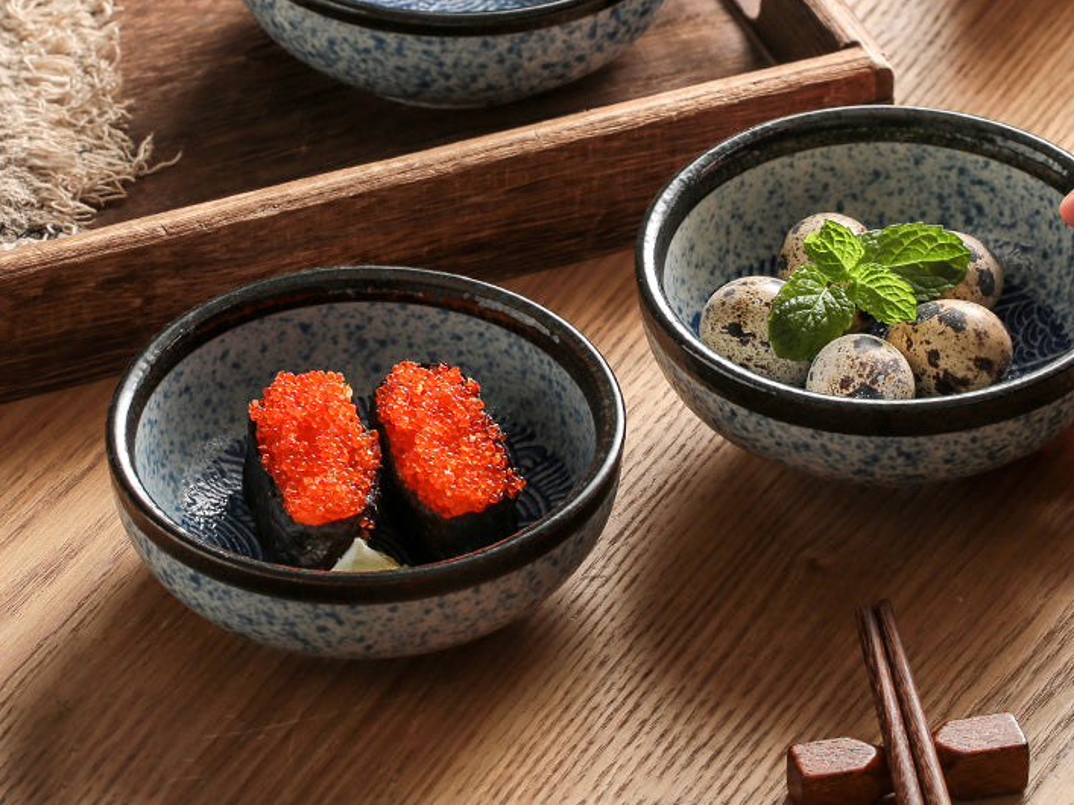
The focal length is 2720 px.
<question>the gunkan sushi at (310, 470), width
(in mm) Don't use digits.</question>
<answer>thirty-three millimetres</answer>
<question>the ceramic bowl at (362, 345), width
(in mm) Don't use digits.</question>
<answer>one hundred twenty-eight millimetres</answer>
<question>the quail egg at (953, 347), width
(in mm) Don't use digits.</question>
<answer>twenty-four millimetres</answer>
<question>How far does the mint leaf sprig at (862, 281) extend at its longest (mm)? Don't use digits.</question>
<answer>fifty-three millimetres</answer>
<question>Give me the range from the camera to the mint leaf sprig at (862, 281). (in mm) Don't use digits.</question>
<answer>six hundred ninety millimetres</answer>
